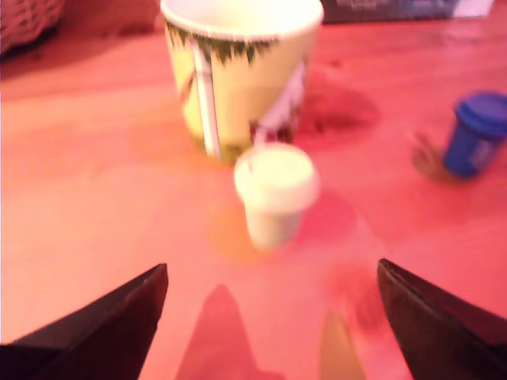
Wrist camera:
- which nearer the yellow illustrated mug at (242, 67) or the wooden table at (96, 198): The yellow illustrated mug
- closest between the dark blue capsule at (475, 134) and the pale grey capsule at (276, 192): The pale grey capsule
